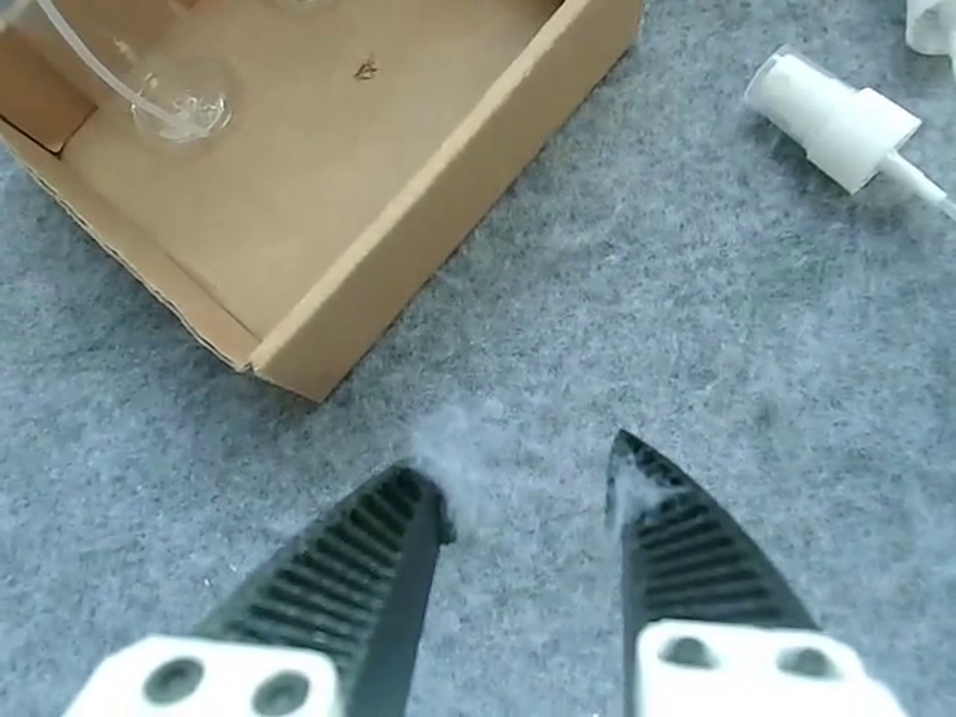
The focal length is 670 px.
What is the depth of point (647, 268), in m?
0.197
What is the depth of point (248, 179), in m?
0.232
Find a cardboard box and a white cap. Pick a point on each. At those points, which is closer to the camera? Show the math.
Cardboard box: at (287, 238), depth: about 22.2 cm
White cap: at (847, 127), depth: about 17.8 cm
Comparison: 17.8 < 22.2
Closer to the camera: white cap
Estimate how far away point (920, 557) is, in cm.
16.3
